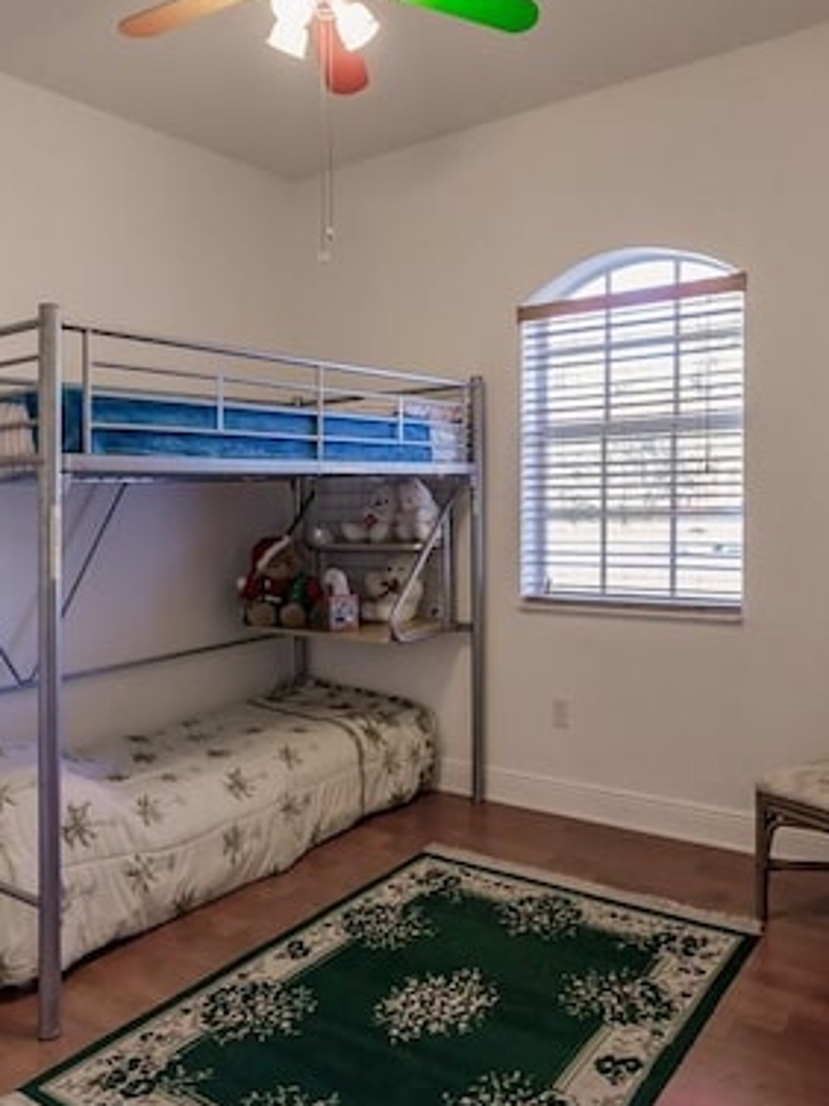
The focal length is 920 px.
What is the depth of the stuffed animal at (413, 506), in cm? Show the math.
Edges: (416, 478), (416, 542)
Real size ≈ 27.2 cm
Size in pixels = 542 - 478 = 64 px
Distance from the camera = focal length × real size / size in pixels = 920 × 27.2 / 64 = 391.0 cm
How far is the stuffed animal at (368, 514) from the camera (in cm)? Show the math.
Edges: (371, 486), (371, 543)
Real size ≈ 25.1 cm
Size in pixels = 543 - 486 = 57 px
Distance from the camera = focal length × real size / size in pixels = 920 × 25.1 / 57 = 405.1 cm
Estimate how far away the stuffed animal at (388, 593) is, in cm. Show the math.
Edges: (392, 564), (392, 624)
Real size ≈ 26.2 cm
Size in pixels = 624 - 564 = 60 px
Distance from the camera = focal length × real size / size in pixels = 920 × 26.2 / 60 = 401.7 cm
